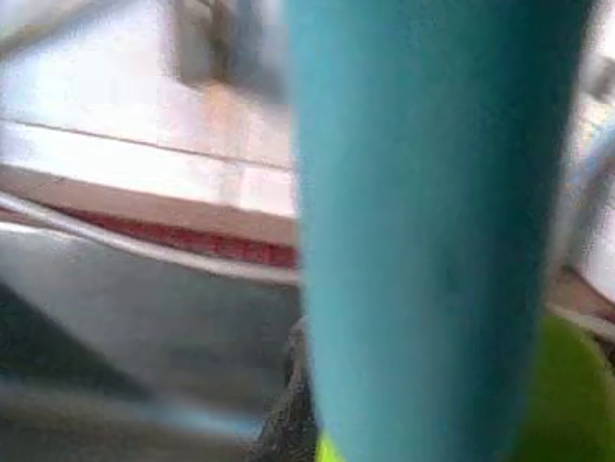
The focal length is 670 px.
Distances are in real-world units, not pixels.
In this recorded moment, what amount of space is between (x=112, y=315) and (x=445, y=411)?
1.412ft

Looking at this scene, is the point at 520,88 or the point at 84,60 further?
the point at 84,60

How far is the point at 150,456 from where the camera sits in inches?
17.51

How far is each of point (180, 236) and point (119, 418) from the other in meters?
0.137

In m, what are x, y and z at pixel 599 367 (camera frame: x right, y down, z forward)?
(0.030, 0.014, 0.067)

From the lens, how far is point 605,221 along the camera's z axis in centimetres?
46.8

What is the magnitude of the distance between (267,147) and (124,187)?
0.117 meters

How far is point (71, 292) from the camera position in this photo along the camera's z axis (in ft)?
1.479

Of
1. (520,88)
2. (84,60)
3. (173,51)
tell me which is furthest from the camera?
(84,60)

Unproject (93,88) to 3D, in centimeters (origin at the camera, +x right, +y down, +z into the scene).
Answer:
(-16.0, -10.6, 50.2)

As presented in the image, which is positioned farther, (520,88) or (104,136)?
(104,136)

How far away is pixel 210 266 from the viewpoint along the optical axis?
0.431m

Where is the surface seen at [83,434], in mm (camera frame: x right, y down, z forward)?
(-156, 141, 450)

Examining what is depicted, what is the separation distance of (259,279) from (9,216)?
0.565 feet

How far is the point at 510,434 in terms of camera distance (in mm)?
56

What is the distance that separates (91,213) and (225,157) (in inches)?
4.30

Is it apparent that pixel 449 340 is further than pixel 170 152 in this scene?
No

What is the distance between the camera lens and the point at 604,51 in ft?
1.570

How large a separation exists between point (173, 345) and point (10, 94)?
229 mm

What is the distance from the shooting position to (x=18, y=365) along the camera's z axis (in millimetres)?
467

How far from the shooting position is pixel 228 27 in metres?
0.471

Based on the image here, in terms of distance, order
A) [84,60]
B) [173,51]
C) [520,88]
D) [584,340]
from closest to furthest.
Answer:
[520,88] < [584,340] < [173,51] < [84,60]

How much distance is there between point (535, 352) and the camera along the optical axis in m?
0.055
